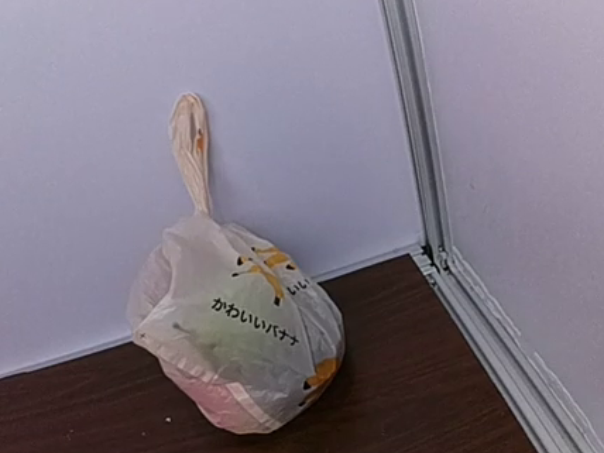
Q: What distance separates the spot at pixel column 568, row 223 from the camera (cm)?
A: 31.5 centimeters
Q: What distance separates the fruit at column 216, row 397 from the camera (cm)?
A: 39.1 centimeters
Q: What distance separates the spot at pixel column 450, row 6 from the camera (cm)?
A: 39.3 centimeters
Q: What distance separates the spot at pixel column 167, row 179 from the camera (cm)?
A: 56.0 centimeters
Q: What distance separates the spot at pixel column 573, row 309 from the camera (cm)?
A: 33.5 centimeters
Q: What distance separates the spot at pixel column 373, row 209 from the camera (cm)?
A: 61.7 centimeters
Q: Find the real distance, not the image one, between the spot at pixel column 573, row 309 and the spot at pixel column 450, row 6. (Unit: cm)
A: 28.7 centimeters
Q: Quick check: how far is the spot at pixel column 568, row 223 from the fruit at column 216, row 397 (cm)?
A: 31.8 centimeters
